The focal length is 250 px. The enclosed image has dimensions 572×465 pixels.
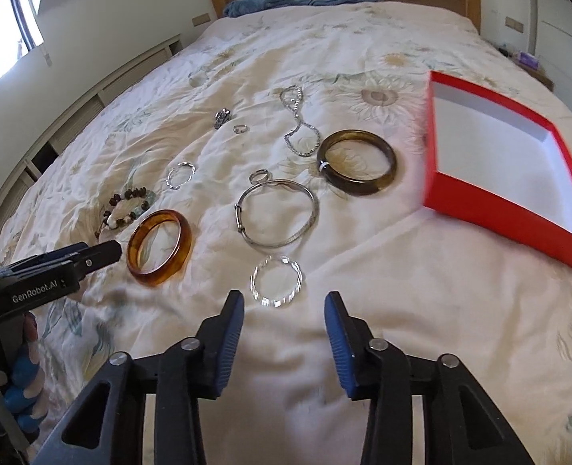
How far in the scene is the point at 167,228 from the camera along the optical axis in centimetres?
22.0

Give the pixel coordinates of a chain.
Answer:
(298, 121)

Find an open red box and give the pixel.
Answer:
(505, 205)

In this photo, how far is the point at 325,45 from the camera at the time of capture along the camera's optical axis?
0.47m

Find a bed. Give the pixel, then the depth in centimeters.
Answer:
(418, 301), 13.9 centimeters

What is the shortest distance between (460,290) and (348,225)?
0.10 metres

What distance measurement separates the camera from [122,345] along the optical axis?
151 millimetres

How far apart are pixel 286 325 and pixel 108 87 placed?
6.009 ft

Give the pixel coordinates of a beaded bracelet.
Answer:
(128, 207)

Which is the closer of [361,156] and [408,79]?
[361,156]

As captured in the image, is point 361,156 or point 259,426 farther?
point 361,156

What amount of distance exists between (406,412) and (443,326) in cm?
10.6

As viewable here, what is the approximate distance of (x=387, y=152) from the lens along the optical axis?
8.45 inches

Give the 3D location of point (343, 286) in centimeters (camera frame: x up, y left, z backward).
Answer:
(-3.6, -3.8, -15.9)

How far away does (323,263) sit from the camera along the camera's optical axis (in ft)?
0.57

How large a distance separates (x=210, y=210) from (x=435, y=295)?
20.0cm

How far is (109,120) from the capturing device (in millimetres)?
549

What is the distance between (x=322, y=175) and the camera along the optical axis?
0.22 meters

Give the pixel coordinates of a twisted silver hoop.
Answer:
(180,174)

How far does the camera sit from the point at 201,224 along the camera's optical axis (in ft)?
0.71

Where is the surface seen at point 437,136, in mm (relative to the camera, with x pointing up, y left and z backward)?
(101, -160, -212)

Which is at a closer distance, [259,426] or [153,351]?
[259,426]

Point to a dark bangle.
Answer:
(357,167)
